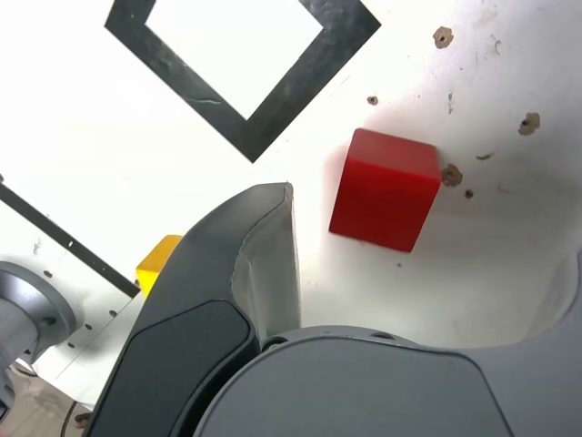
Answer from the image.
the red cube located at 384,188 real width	3.9 centimeters
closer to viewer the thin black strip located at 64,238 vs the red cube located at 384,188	the red cube
